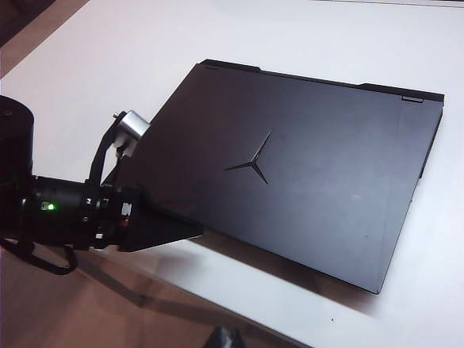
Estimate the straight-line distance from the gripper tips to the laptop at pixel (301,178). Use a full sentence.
Measured at the fingertips, my distance to the laptop at pixel (301,178) is 31.9 centimetres.
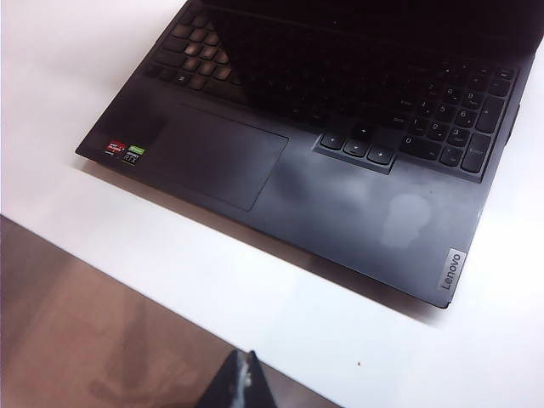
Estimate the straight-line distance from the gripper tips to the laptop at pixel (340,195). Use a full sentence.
Measured at the fingertips, my distance to the laptop at pixel (340,195) is 21.5 centimetres.
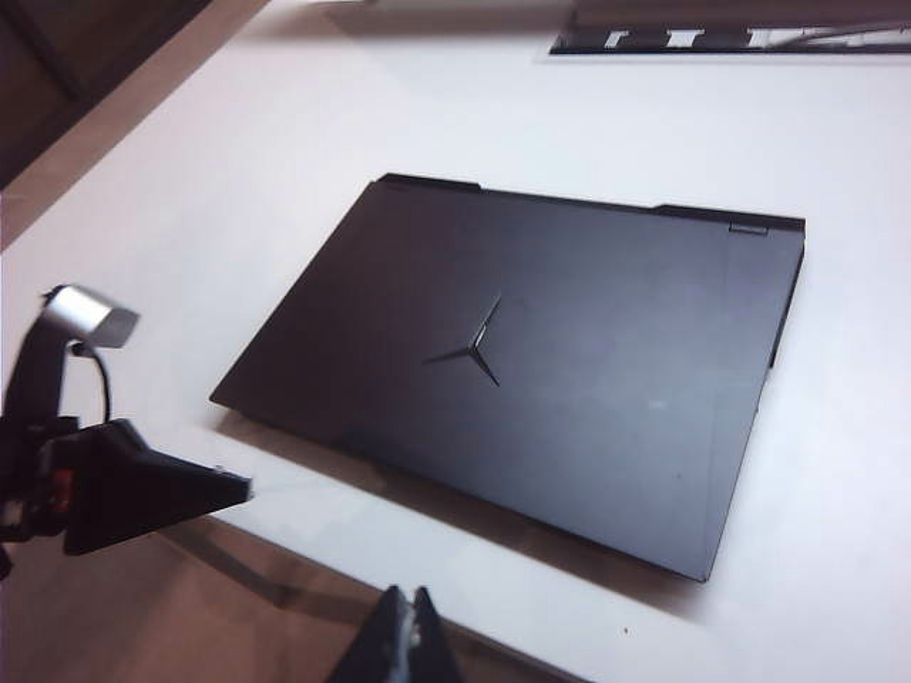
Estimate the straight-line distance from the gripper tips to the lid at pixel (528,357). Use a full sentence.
Measured at the fingertips, my distance to the lid at pixel (528,357) is 33.7 centimetres.
